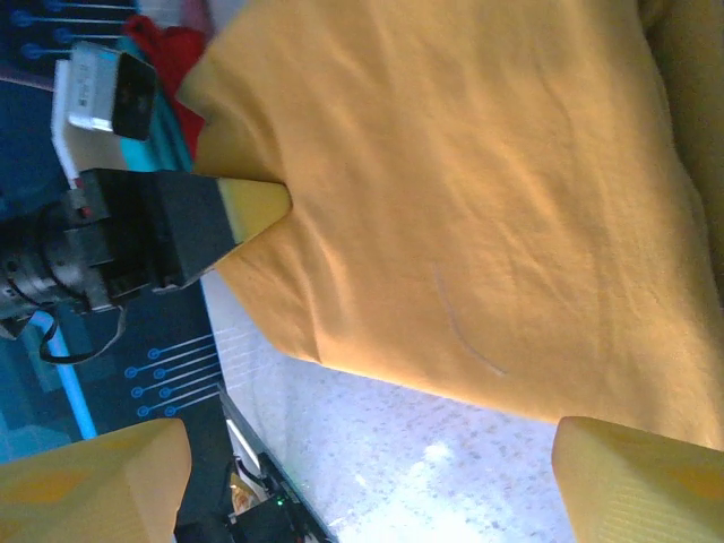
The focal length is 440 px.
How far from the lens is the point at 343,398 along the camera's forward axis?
0.333m

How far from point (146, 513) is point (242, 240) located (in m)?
0.165

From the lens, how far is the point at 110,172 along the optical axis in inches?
8.30

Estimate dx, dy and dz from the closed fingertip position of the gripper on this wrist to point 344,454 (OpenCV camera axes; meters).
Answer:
(-0.017, 0.111, 0.267)

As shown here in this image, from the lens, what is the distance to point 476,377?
0.177 meters

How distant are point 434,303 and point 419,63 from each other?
0.093 m

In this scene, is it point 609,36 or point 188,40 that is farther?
point 188,40

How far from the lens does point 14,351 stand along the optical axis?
0.607 m

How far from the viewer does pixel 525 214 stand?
0.147 m

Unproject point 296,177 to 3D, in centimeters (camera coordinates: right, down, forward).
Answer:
(-3.4, -5.1, 22.6)

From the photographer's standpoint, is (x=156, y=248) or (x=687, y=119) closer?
(x=687, y=119)

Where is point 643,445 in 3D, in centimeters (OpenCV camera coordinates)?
(4.8, 2.9, 7.5)

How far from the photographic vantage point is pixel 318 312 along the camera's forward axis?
23.7cm

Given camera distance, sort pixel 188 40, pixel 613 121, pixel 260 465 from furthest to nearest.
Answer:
pixel 260 465
pixel 188 40
pixel 613 121

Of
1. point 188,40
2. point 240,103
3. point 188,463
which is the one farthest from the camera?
point 188,40

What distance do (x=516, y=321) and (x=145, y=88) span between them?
229 mm

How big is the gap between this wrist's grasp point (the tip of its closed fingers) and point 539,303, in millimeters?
87

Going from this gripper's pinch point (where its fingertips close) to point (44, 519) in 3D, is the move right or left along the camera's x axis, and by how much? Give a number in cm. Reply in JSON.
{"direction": "left", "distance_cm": 4.2}

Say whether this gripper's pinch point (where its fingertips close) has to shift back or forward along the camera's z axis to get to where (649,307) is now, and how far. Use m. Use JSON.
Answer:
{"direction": "forward", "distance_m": 0.031}

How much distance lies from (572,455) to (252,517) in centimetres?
51.6

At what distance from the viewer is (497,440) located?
199 millimetres

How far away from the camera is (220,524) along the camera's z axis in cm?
49.0

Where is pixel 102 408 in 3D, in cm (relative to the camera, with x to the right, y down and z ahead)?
(-40.6, 20.7, 68.2)

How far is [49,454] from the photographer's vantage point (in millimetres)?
74

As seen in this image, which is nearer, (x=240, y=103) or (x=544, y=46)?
(x=544, y=46)

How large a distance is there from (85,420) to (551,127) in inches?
30.39

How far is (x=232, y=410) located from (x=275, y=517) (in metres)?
0.251
